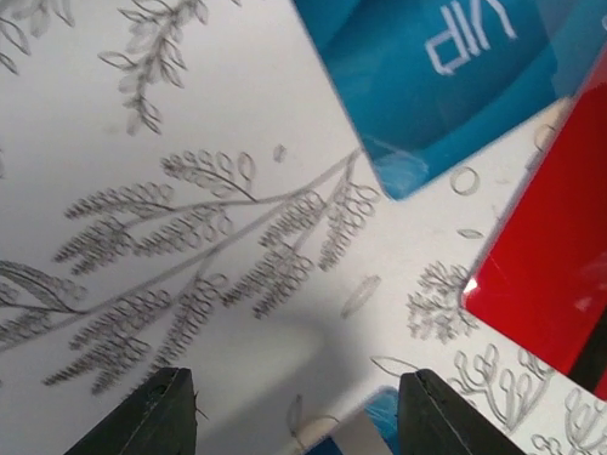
Okay, the surface at x=560, y=197 versus the surface at x=288, y=161: which one's closer to the camera? Answer: The surface at x=288, y=161
How far does the camera sit from the surface at x=21, y=10? Report lengths in cm. Round it. Say it as you would aloud. Answer: Eight centimetres
Tell me how far into the scene the surface at x=239, y=44 sits, measured from the camera. Report lengths in cm. Round it. Say it as you would aloud. Answer: Nine centimetres
Could you check which is nearer to the camera, the surface at x=491, y=307 or the surface at x=189, y=295? Answer: The surface at x=189, y=295
Need depth of the surface at x=512, y=209 from the camera. Report lengths in cm. Round it. Say it as you would aloud. Answer: Twelve centimetres
What is the true 3D distance from the surface at x=512, y=209 to the surface at x=239, y=44? Report lengths in cm. Round it. Say it as you would aloud. Answer: Seven centimetres
Taking depth into account, what's the distance between the surface at x=189, y=295 and the surface at x=21, y=10? Report lengths in cm. Round it. Say it as you would aloud. Answer: Six centimetres
